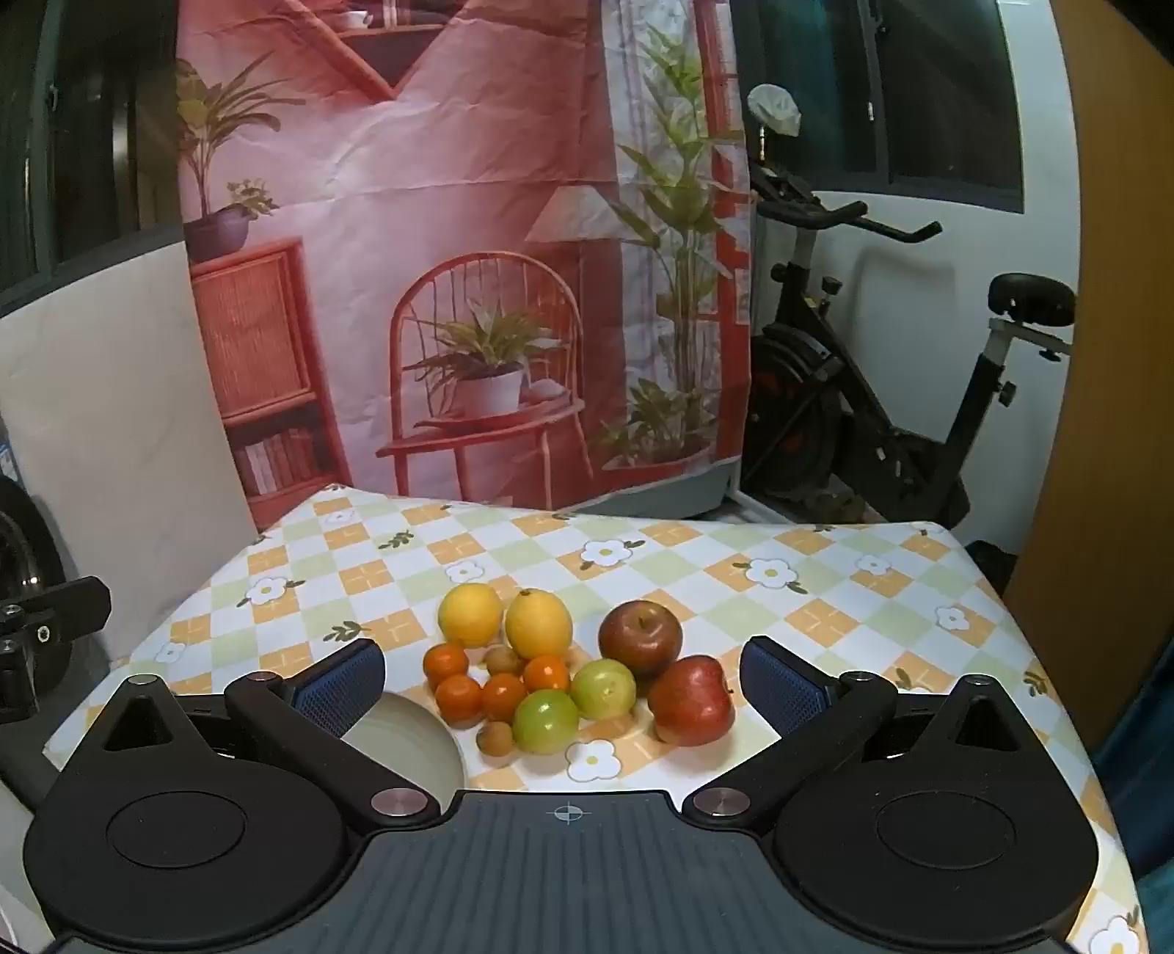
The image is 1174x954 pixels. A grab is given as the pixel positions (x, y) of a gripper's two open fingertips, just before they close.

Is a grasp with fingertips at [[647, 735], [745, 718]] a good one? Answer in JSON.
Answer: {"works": true}

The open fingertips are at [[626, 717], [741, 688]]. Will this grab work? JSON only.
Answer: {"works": true}

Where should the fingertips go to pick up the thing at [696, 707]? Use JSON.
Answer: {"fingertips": [[633, 704], [748, 716]]}

